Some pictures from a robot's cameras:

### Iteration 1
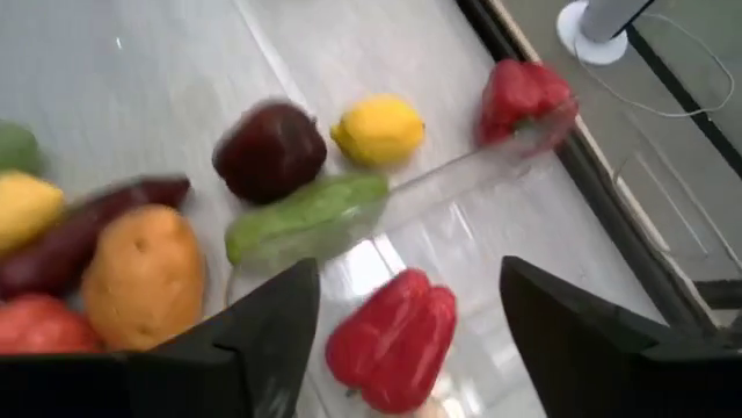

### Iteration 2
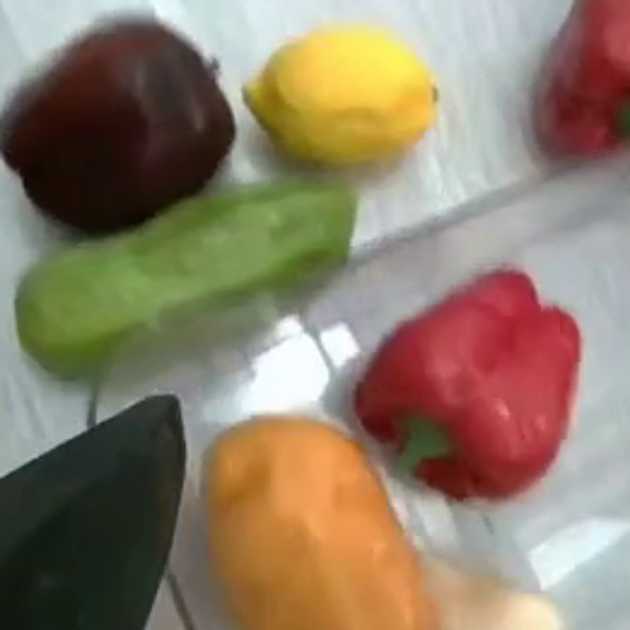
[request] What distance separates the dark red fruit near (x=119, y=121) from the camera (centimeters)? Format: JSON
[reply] {"value_cm": 24.5}
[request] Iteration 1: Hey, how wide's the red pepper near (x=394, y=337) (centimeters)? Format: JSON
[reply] {"value_cm": 7.8}
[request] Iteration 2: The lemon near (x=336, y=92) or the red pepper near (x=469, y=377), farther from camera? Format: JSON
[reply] {"value": "lemon"}
